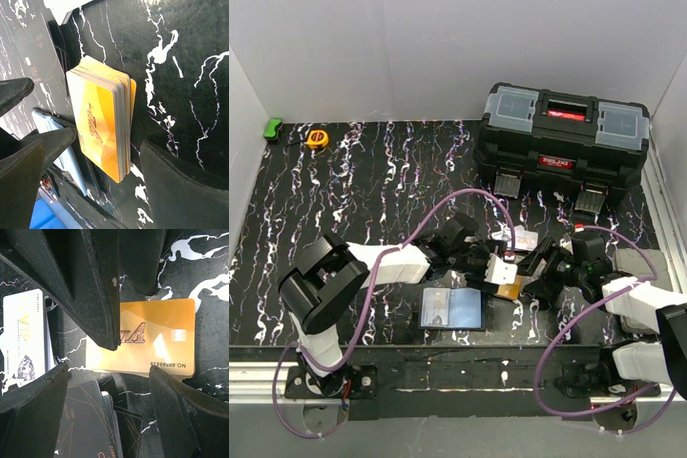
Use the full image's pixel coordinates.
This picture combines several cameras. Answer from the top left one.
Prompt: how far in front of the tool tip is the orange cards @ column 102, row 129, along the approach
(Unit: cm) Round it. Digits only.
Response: 1

